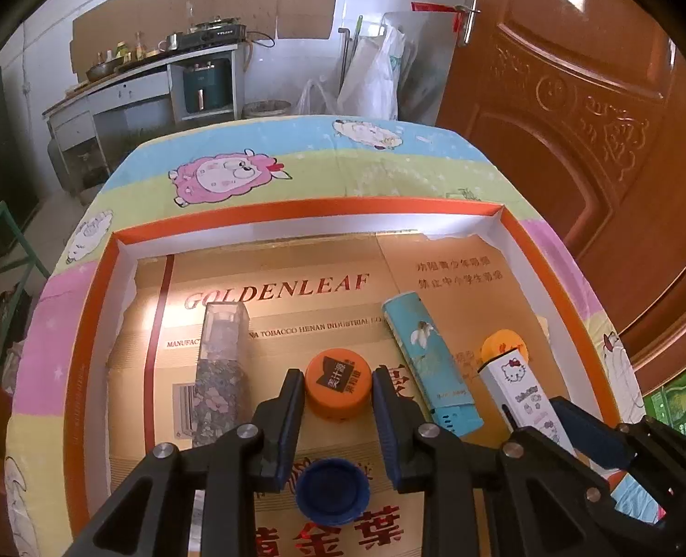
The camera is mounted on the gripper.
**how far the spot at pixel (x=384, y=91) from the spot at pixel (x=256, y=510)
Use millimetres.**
Looks like 1330 mm.

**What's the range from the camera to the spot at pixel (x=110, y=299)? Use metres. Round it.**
Maybe 0.13 m.

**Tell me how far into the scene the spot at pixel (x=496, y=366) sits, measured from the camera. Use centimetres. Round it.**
The spot at pixel (x=496, y=366) sits about 11 cm away.

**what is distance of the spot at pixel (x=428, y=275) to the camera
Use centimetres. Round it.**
Its depth is about 18 cm.

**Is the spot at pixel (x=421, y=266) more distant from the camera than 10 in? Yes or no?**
No

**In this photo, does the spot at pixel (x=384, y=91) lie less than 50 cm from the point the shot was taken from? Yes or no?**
No

